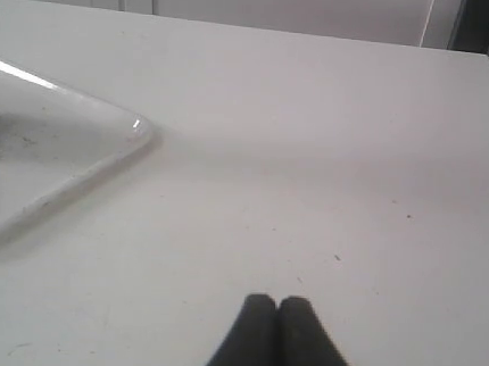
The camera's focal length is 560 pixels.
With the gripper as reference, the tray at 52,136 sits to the left.
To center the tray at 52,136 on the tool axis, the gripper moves 0.173 m to the left and 0.044 m down.
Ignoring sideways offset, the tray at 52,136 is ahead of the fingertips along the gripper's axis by 0.332 m.
